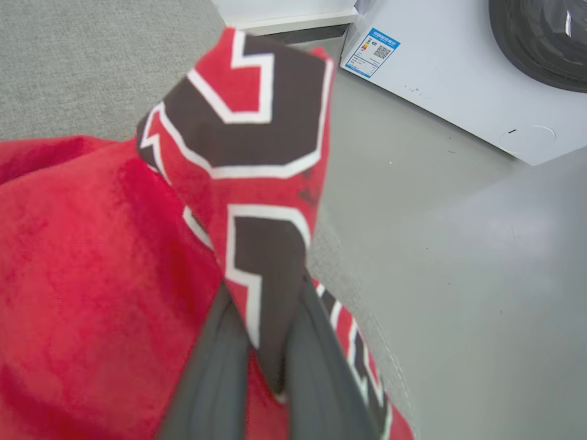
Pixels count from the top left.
> what depth is the surface at [16, 38] at
A rough figure will do.
6 inches.
> what depth is the surface at [178, 63] at
A rough figure will do.
7 inches.
> what depth is the surface at [119, 51] at
A rough figure will do.
7 inches.
> what depth is the surface at [115, 45] at
A rough figure will do.
7 inches.
> what depth is the surface at [46, 55] at
A rough figure will do.
6 inches.
